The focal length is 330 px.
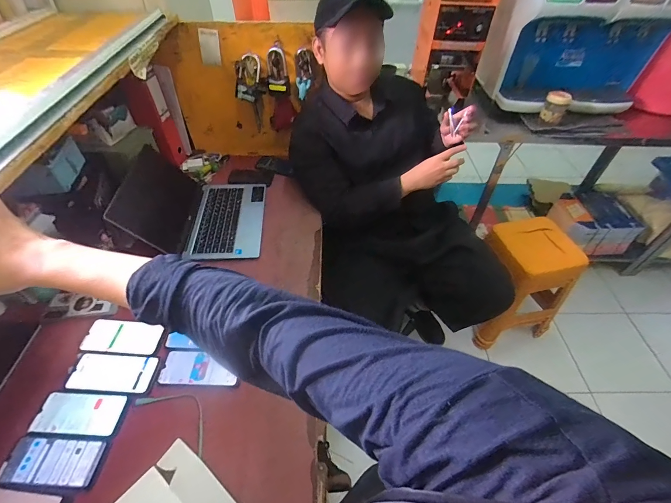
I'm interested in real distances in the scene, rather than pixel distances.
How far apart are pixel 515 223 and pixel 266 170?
3.608ft

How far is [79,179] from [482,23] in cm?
140.3

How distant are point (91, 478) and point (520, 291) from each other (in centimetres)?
152.4

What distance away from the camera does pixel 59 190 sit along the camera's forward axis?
800 millimetres

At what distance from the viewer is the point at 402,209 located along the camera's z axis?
1121 mm

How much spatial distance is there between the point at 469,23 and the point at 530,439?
4.618ft

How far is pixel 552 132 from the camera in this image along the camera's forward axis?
131.1 cm

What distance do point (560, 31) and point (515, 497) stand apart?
1633 mm

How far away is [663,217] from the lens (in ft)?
6.100

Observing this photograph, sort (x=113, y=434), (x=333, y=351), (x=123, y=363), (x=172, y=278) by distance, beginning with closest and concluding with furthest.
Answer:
(x=333, y=351)
(x=172, y=278)
(x=113, y=434)
(x=123, y=363)

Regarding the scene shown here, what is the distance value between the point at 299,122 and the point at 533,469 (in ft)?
3.248

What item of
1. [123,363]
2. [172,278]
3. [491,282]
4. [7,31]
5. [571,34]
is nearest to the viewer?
[172,278]

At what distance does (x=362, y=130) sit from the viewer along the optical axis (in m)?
1.027

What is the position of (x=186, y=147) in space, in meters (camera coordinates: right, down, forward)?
(-0.540, -0.377, 1.186)

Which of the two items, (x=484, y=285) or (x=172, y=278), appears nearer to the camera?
(x=172, y=278)

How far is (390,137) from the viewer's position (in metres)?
1.058

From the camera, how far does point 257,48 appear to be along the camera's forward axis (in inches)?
38.36

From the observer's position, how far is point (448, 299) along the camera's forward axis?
1215 mm

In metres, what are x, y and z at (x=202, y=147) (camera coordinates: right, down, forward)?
(-0.491, -0.385, 1.202)

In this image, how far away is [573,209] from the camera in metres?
1.770

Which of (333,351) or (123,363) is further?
(123,363)

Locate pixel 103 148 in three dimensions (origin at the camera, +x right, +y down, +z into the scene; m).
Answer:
(-0.672, -0.300, 0.949)

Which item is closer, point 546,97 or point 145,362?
point 145,362
